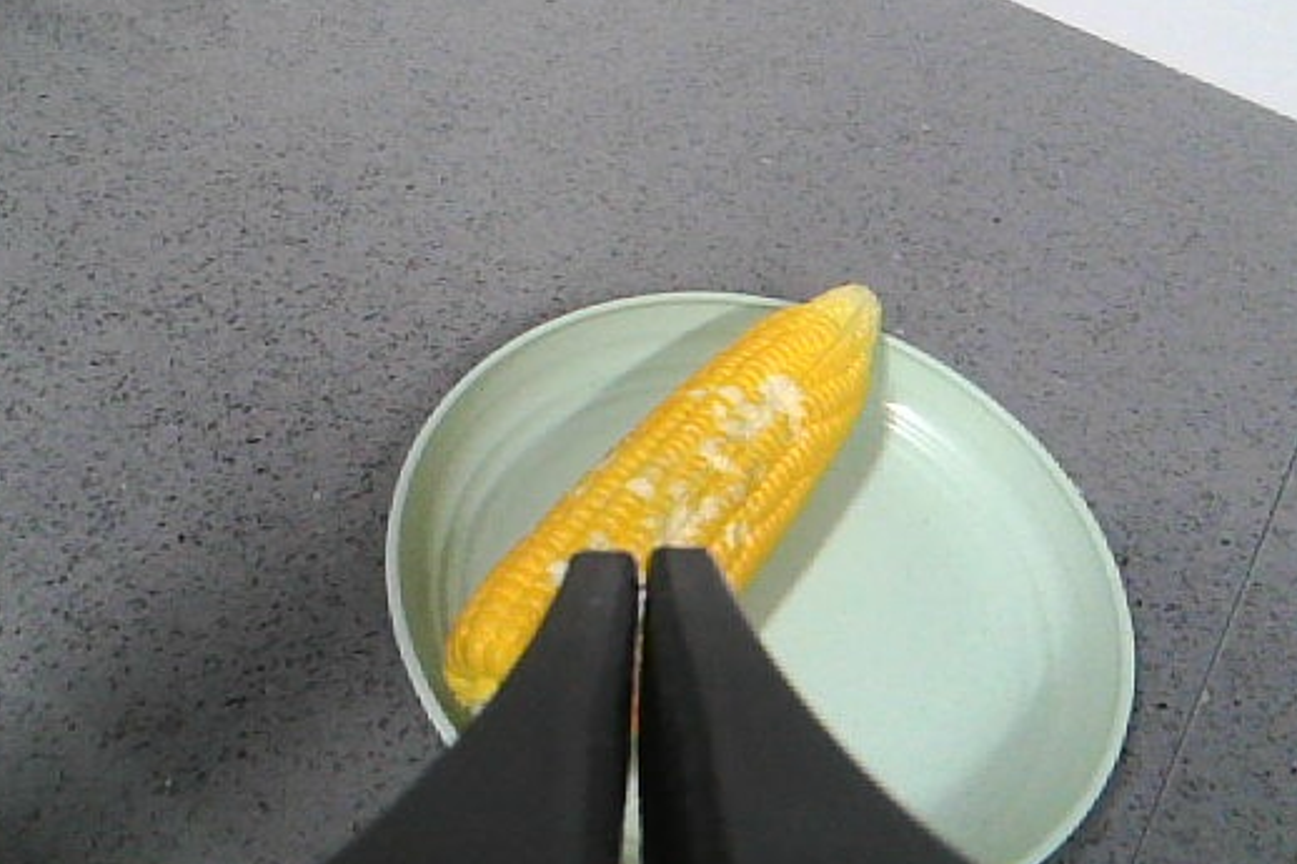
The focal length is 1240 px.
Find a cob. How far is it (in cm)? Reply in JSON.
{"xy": [714, 472], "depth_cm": 31.6}
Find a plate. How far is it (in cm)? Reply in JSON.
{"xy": [937, 607], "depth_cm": 35.1}
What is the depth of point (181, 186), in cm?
44.2
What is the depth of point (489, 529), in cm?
34.3
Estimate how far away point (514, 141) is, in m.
0.49
